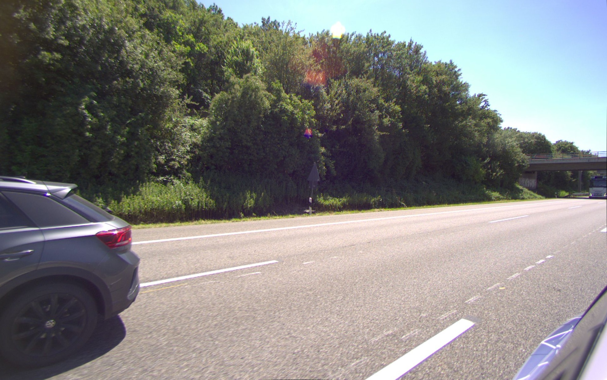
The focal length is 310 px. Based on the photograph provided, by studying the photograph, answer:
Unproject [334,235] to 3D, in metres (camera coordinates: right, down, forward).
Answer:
(1.07, 1.43, 9.58)

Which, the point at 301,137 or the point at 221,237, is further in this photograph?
the point at 301,137

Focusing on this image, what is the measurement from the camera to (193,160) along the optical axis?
17.6 meters

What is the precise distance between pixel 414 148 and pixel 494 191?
1611 centimetres

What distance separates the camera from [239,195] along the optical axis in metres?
16.3

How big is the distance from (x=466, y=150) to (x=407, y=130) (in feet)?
66.1

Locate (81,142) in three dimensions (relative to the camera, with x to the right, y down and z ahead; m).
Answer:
(-8.95, -1.75, 12.90)

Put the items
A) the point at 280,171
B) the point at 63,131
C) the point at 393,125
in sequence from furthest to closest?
1. the point at 393,125
2. the point at 280,171
3. the point at 63,131

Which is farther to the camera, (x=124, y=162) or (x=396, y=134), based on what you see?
(x=396, y=134)

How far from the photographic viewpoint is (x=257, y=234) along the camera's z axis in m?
9.75

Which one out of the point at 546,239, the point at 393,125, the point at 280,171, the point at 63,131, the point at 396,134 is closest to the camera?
the point at 546,239

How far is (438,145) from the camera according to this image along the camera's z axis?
3567cm

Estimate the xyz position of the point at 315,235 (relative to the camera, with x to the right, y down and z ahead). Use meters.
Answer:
(0.47, 1.42, 9.42)

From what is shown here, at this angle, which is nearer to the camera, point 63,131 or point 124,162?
point 63,131

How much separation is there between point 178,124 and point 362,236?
1608 centimetres

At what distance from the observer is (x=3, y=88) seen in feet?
41.8

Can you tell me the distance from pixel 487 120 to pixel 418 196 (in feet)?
94.2

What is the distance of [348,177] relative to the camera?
25.6m

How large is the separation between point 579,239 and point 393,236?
521cm

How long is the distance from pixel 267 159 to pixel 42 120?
1066 centimetres

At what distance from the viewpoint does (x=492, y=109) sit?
4979cm

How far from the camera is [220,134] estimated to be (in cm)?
1724

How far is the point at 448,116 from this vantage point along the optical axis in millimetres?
37708
